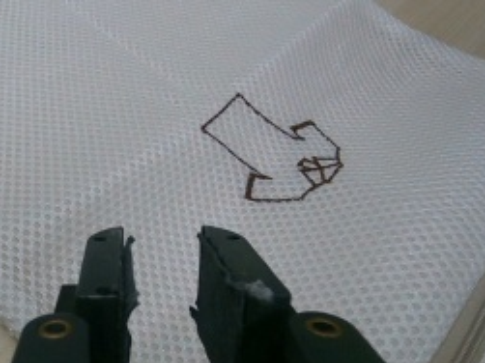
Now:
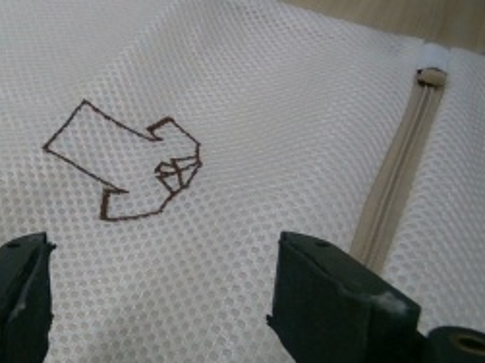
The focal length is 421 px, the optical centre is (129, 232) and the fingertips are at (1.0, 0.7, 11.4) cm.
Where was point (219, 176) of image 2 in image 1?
[360, 177]
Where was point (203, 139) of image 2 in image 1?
[343, 145]
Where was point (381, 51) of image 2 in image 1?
out of view
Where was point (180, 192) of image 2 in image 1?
[322, 185]
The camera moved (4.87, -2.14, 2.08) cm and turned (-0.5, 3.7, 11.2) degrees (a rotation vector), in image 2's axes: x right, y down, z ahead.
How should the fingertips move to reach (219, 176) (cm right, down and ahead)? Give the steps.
In image 1: (360, 177)
Lens distortion: small
Corrected for the turn = (360, 177) rotated by (0.5, -3.7, -11.2) degrees = (312, 135)
Shift in x = 312 - 219 = 93 px
Pixels from centre = 312 - 129 = 183 px
Depth = (focal length × move right - pixels from centre × move ahead) / shift = (421 × 4.87 - 183 × 2.08) / 93 = (2050.27 - 380.64) / 93 = 1669.63 / 93 = 18.0 cm
Right of the camera = (x - centre x) × depth / focal length = (219 - 129) × 18.0 / 421 = 3.8 cm
Down from the camera = (y - centre y) × depth / focal length = (176 - 232) × 18.0 / 421 = -2.4 cm
Offset = (right, down, depth) - fingertips = (3.8, -2.4, 18.0) - (1.0, 0.7, 11.4) = (2.8, -3.1, 6.6) cm
Would the fingertips close on that exact spot? no
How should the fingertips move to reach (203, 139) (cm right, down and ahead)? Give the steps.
In image 1: (343, 145)
Lens distortion: small
Corrected for the turn = (343, 145) rotated by (0.5, -3.7, -11.2) degrees = (290, 107)
Shift in x = 290 - 203 = 87 px
Pixels from centre = 290 - 129 = 161 px
Depth = (focal length × move right - pixels from centre × move ahead) / shift = (421 × 4.87 - 161 × 2.08) / 87 = (2050.27 - 334.88) / 87 = 1715.39 / 87 = 19.7 cm
Right of the camera = (x - centre x) × depth / focal length = (203 - 129) × 19.7 / 421 = 3.5 cm
Down from the camera = (y - centre y) × depth / focal length = (139 - 232) × 19.7 / 421 = -4.4 cm
Offset = (right, down, depth) - fingertips = (3.5, -4.4, 19.7) - (1.0, 0.7, 11.4) = (2.5, -5.1, 8.3) cm
Would the fingertips close on that exact spot? no
